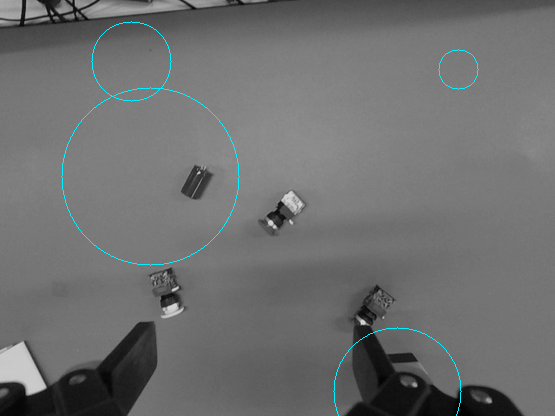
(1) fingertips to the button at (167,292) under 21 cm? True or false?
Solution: False
